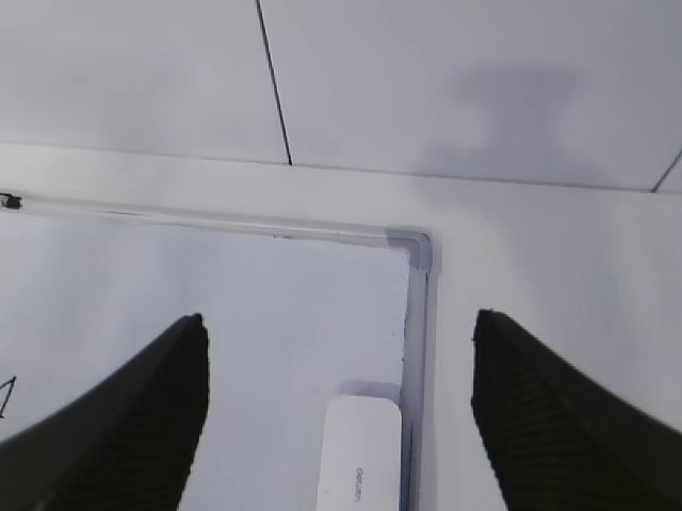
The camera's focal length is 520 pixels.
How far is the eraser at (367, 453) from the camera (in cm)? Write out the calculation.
Real size ≈ 6.0 cm
Endpoints: (322, 452), (400, 454)
Size in the image = sqrt((400 - 322)^2 + (454 - 452)^2) = 78 px
Depth = focal length * real size / size in the image = 520 * 6.0 / 78 = 40.0 cm
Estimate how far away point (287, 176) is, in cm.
60.6
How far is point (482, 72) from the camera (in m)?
0.467
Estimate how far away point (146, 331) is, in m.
0.503
